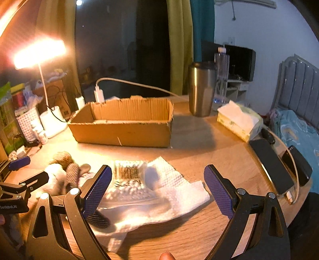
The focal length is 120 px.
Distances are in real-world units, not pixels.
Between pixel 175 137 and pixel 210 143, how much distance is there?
0.09 meters

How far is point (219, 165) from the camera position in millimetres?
215

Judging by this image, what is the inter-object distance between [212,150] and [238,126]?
98 millimetres

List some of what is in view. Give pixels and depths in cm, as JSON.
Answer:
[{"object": "steel tumbler", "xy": [201, 87], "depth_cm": 31.5}, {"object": "white paper towel", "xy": [175, 191], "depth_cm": 17.6}]

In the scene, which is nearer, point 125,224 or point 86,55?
point 125,224

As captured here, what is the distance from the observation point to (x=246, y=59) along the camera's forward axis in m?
1.05

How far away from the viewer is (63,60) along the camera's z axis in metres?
0.37

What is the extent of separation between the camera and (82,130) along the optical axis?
0.25m

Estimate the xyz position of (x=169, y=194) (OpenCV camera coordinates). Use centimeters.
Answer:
(1.8, 9.6, 16.8)

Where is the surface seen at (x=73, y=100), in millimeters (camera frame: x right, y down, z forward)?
(-413, -147, 489)

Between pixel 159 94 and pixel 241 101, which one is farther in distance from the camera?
pixel 241 101

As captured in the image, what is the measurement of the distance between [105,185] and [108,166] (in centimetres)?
1.8

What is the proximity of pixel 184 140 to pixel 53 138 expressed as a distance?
41.9cm

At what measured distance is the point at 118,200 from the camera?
0.466 feet

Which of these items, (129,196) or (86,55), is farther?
(86,55)

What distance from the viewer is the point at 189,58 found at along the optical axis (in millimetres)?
815

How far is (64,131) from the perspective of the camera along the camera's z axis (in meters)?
0.34

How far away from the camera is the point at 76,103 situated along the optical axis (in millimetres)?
504
